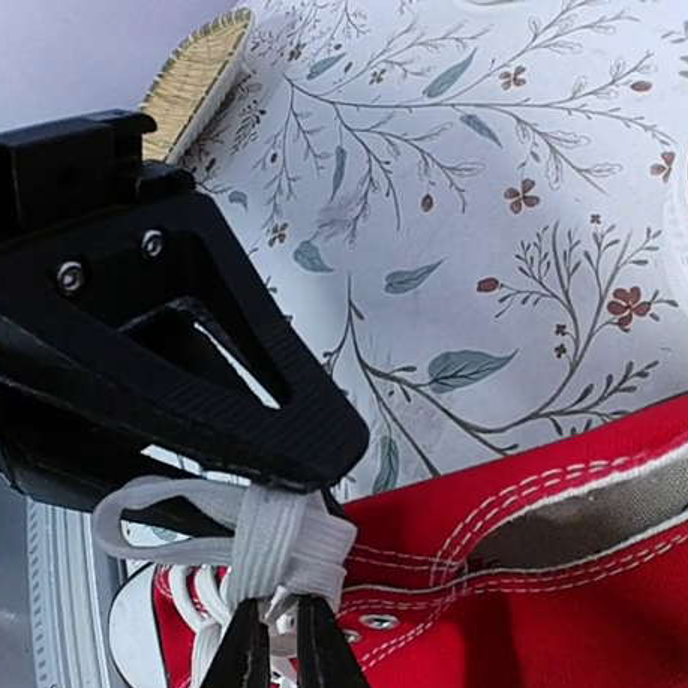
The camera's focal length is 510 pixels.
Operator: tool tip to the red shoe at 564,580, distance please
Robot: 6.0 cm
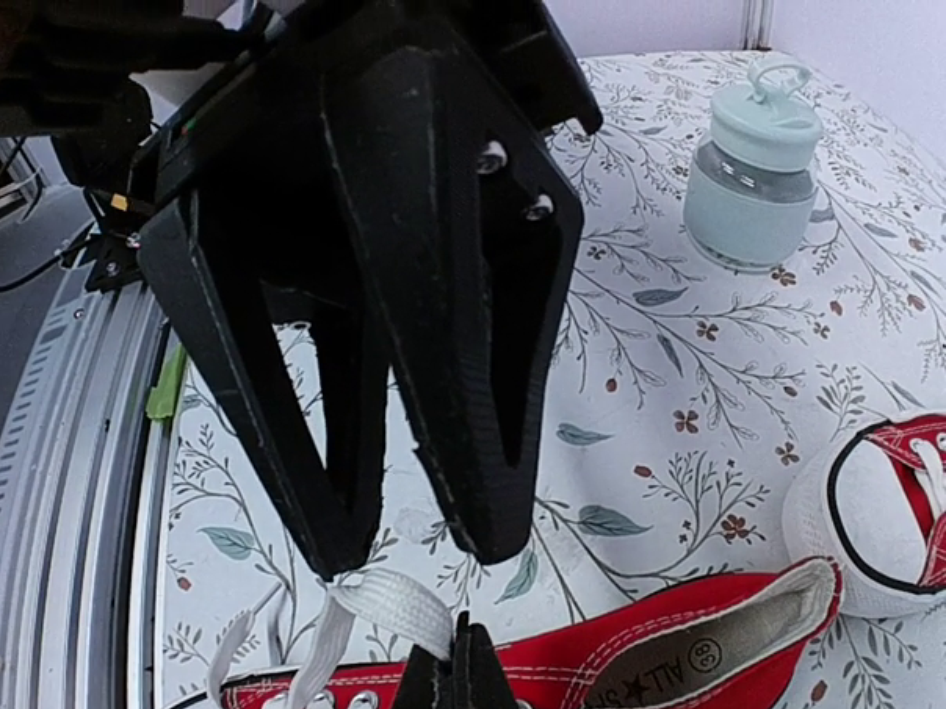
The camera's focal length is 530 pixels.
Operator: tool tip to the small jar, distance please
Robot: 27.5 cm
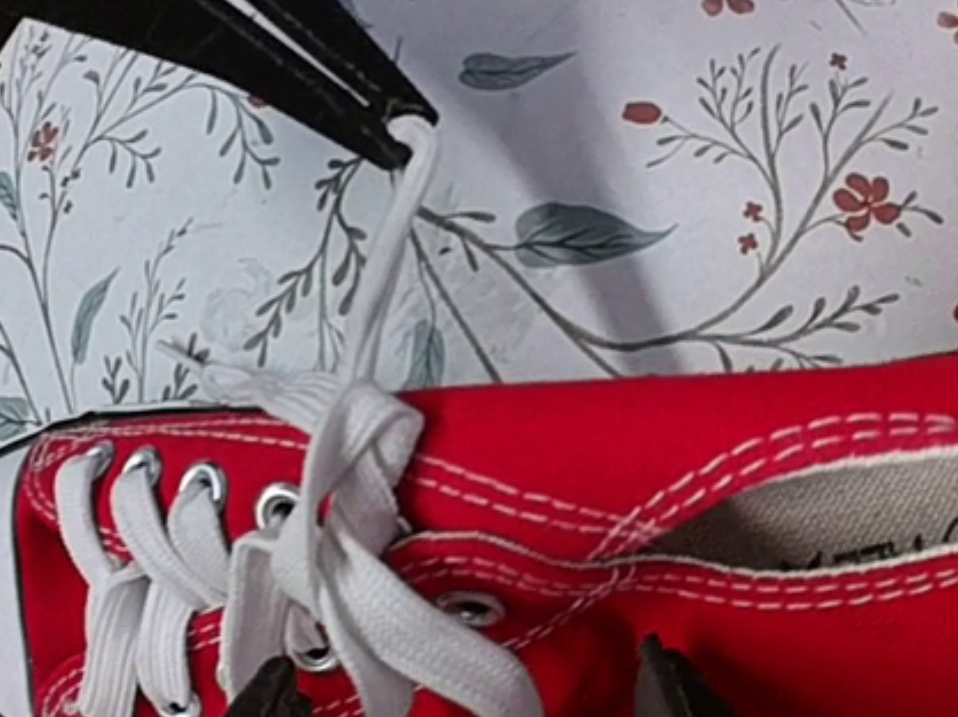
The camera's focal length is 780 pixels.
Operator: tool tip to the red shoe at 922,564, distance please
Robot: 5.8 cm
